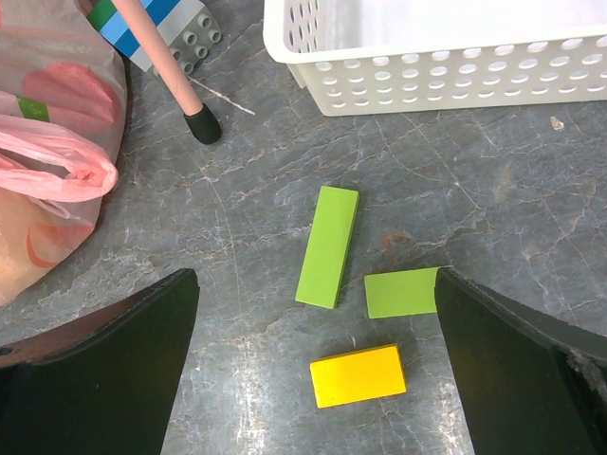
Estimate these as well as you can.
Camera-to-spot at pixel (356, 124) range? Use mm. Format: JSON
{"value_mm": 277}
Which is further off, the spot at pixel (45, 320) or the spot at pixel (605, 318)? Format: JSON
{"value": "spot at pixel (45, 320)"}
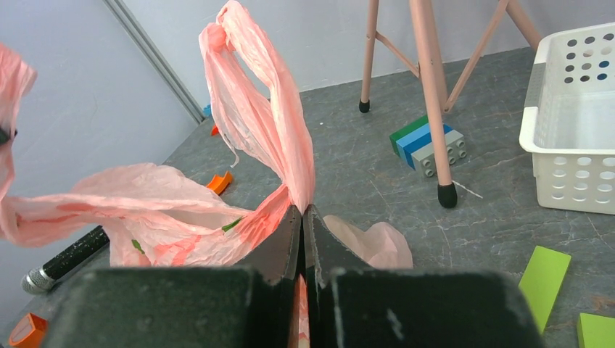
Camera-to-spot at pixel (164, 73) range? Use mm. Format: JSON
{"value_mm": 903}
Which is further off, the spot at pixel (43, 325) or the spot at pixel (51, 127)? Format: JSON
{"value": "spot at pixel (51, 127)"}
